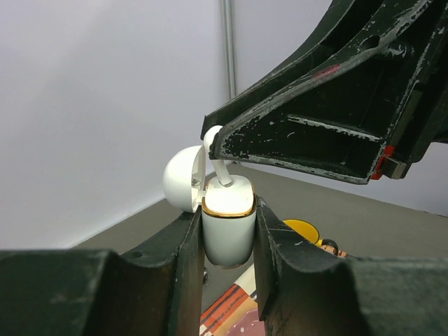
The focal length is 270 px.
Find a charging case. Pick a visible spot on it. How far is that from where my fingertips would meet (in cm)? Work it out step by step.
Where the fingertips would meet: pixel (229, 203), depth: about 14.9 cm
Charging case: pixel (229, 206), depth: about 10.9 cm
Forward = object depth - fingertip depth = 10.9 - 14.9 = -4.0 cm
Right of the fingertips: about 0.0 cm
Down from the fingertips: about -0.4 cm
Distance = sqrt(forward^2 + right^2 + down^2) = sqrt((-4.0)^2 + 0.0^2 + (-0.4)^2) = 4.0 cm
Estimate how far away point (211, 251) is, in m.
0.11
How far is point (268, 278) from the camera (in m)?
0.08
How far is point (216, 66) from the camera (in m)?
0.94
